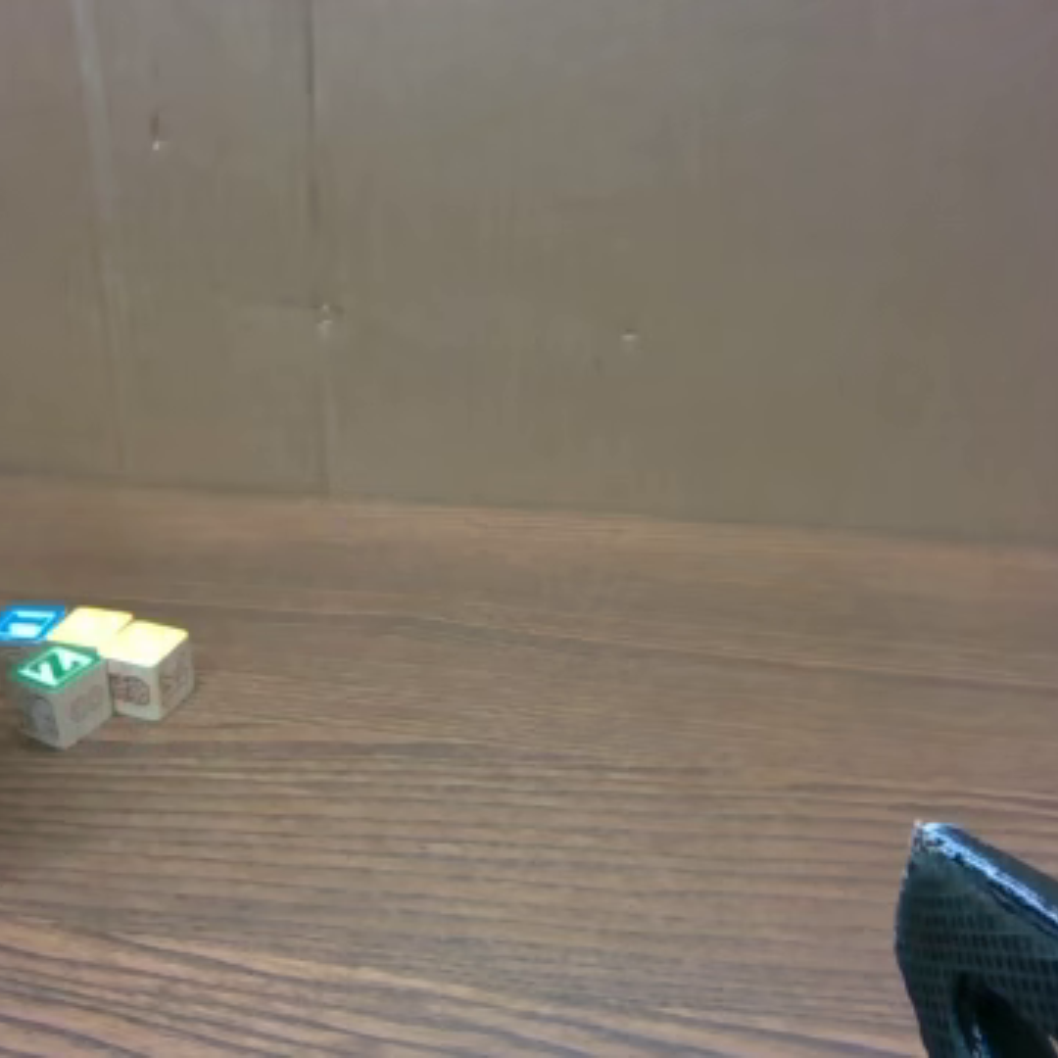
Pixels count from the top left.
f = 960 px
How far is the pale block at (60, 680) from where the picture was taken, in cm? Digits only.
39.8
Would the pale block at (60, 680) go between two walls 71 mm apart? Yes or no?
yes
